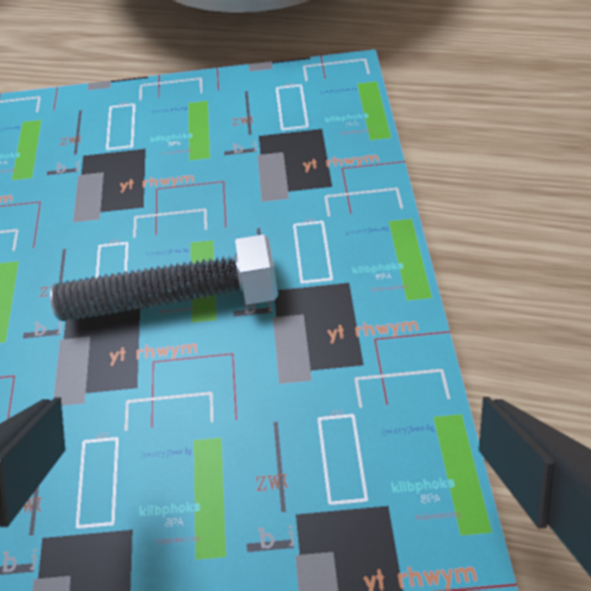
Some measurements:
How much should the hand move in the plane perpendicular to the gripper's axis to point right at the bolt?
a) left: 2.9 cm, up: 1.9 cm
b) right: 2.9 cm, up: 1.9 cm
a)
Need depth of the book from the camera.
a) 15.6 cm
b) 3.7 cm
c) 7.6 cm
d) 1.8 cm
a)
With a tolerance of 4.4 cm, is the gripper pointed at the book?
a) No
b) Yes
b)
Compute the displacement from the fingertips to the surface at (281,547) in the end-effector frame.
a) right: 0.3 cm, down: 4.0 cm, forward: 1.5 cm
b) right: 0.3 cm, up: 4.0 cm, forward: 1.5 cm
a)
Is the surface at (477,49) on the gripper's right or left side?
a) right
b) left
a)
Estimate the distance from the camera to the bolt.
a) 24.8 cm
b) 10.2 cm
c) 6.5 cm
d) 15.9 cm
d)
